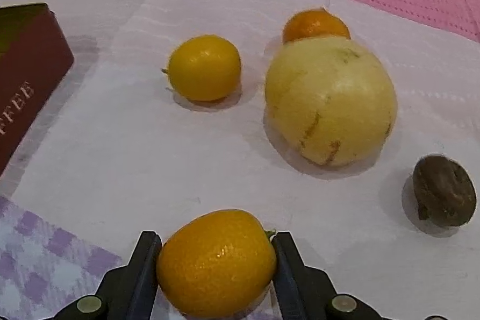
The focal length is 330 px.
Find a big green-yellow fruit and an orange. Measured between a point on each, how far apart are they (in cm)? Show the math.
Big green-yellow fruit: pixel (328, 91), depth ≈ 12.5 cm
Orange: pixel (217, 263), depth ≈ 9.4 cm
Gap across the image ≈ 7.3 cm
Depth gap = 12.5 − 9.4 = 3.1 cm
Distance = √(gap across the image² + depth gap²) = √(7.3² + 3.1²) = 7.9 cm
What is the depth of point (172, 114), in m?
0.180
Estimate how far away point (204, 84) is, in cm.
16.6
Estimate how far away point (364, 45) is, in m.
0.201
